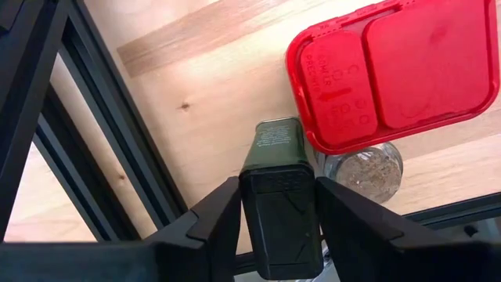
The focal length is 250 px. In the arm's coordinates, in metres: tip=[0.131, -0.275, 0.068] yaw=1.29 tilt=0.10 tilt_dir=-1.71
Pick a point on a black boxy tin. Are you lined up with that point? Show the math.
Black boxy tin: at (275, 149)
Going straight down, the gripper lands at: (276, 187)
Error right in the picture ≈ 0.000 m
Error up in the picture ≈ 0.012 m
Picture right, in the arm's axes = (cos(yaw), sin(yaw)) = (cos(1.29), sin(1.29)) = (0.277, 0.961)
Picture up, in the arm's axes = (-sin(yaw), cos(yaw)) = (-0.961, 0.277)
Move = error right · picture right + error up · picture up = 0.000 · (0.277, 0.961) + 0.012 · (-0.961, 0.277) = (-0.012, 0.003) m
Target = tip + move = (0.131, -0.275) + (-0.012, 0.003) = (0.119, -0.272) m
Distance to move = √((-0.012)² + 0.003²) = 0.012 m
Lined up (within 0.02 m)? 0.012 < 0.02, so yes
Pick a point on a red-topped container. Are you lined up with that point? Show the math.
Red-topped container: at (399, 70)
Going straight down, the gripper lands at: (276, 187)
Error right in the picture ≈ 0.041 m
Error up in the picture ≈ 0.049 m
Picture right, in the arm's axes = (cos(yaw), sin(yaw)) = (cos(1.29), sin(1.29)) = (0.277, 0.961)
Picture up, in the arm's axes = (-sin(yaw), cos(yaw)) = (-0.961, 0.277)
Move = error right · picture right + error up · picture up = 0.041 · (0.277, 0.961) + 0.049 · (-0.961, 0.277) = (-0.036, 0.053) m
Target = tip + move = (0.131, -0.275) + (-0.036, 0.053) = (0.095, -0.222) m
Distance to move = √((-0.036)² + 0.053²) = 0.064 m
Lined up (within 0.02 m)? 0.064 ≥ 0.02, so no
